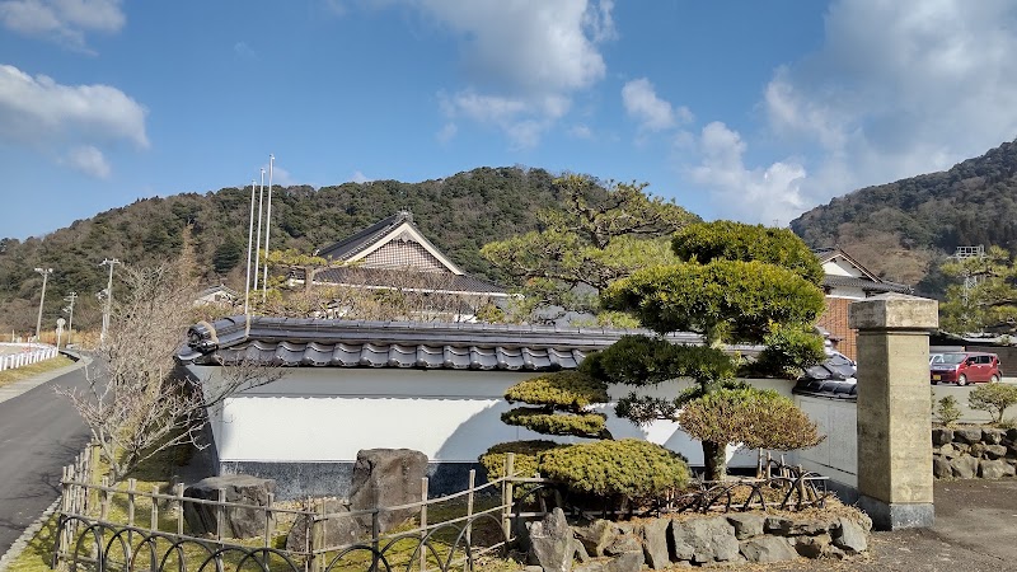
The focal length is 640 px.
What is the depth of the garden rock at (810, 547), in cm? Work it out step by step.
Edge pixels: (794, 548), (829, 545)
True size ~ 36.4 cm
Apparent size = sqrt((829 - 794)**2 + (548 - 545)**2) = 35 px
Distance from the camera = focal length * true size / apparent size = 640 * 36.4 / 35 = 665.6 cm
